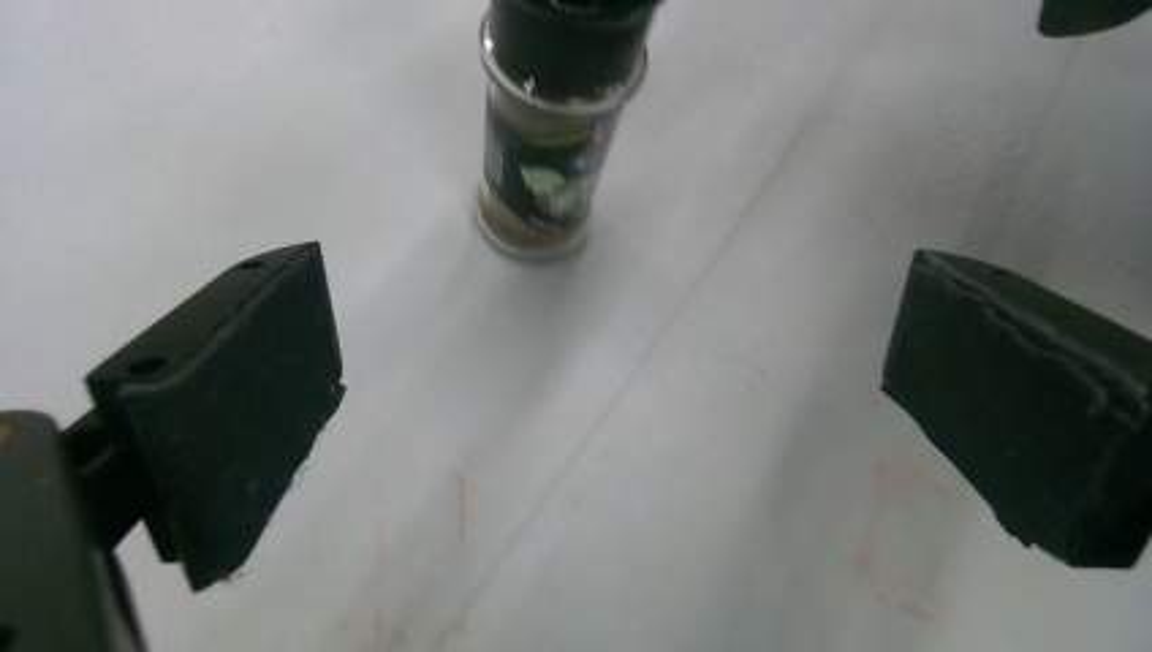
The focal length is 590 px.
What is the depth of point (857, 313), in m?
0.22
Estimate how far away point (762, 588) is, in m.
0.17
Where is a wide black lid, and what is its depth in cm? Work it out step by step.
Pixel: (566, 42)
Endpoints: (495, 44), (642, 44)
Size in the image = 642 - 495 = 147 px
Real size ~ 3.3 cm
Depth = focal length * real size / size in the image = 590 * 3.3 / 147 = 13.2 cm
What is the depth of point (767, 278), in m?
0.22
